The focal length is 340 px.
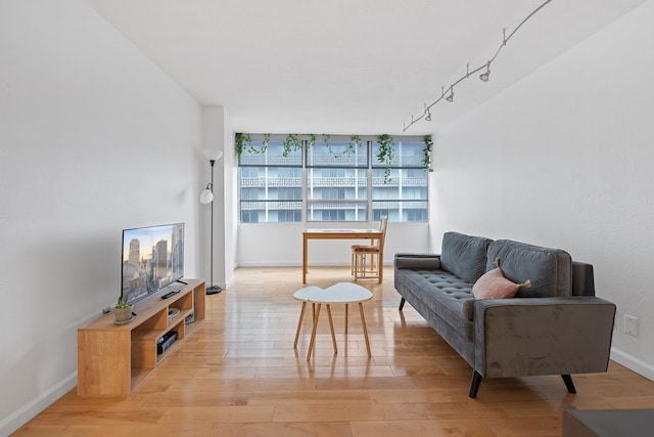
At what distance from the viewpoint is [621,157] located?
8.18 feet

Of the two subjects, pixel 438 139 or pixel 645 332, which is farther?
pixel 438 139

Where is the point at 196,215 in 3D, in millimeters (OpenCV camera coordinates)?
(-1703, -40, 4473)

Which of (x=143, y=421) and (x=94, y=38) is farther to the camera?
(x=94, y=38)

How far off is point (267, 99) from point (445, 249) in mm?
2813

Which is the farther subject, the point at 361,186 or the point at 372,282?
the point at 361,186

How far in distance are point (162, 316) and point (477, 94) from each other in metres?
4.14

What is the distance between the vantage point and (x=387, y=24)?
101 inches

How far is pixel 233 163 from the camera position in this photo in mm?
6266

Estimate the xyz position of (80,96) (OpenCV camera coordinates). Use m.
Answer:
(-1.61, -0.79, 2.23)

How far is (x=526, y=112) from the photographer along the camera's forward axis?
357 cm

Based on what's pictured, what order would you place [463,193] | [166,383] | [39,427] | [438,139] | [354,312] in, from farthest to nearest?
[438,139] > [463,193] > [354,312] > [166,383] > [39,427]

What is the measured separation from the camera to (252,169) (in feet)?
22.0

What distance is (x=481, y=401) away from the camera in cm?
204

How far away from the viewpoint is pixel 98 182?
243cm

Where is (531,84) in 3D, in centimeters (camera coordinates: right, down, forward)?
(208, -136, 347)

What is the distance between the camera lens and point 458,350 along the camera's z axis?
227 cm

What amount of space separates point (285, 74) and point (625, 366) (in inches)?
147

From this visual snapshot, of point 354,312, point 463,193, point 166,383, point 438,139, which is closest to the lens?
point 166,383

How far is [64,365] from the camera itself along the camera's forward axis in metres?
2.14

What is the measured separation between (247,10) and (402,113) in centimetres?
308

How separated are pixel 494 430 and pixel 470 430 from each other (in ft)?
0.40

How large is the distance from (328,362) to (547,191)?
102 inches
